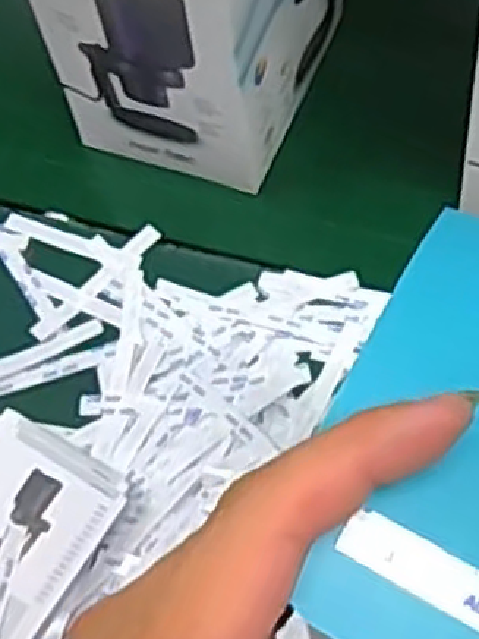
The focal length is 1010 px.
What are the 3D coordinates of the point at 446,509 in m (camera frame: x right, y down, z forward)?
(0.044, 0.040, 0.216)

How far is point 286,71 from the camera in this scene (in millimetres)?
563

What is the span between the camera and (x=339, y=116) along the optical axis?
0.668 metres

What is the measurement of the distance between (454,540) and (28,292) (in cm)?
39.4

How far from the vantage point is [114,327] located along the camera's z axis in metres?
0.553

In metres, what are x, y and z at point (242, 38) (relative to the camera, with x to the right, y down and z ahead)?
(0.001, -0.137, 0.479)

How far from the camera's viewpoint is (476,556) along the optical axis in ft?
0.695

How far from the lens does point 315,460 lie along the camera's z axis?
19.7 centimetres

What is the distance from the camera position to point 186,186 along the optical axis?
668 mm

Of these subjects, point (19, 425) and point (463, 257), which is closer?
point (463, 257)

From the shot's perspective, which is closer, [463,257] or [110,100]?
[463,257]

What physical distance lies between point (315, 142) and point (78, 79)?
18.6 centimetres

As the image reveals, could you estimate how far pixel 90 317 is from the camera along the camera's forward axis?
55.9 centimetres

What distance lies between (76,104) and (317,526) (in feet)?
1.436

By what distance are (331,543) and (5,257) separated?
409mm

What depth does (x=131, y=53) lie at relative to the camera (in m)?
0.509

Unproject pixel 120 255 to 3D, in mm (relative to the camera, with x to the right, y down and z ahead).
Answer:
(-66, -37, 569)

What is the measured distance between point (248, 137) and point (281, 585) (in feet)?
1.254

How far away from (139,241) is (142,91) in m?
0.086

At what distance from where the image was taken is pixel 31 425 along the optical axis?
1.722ft
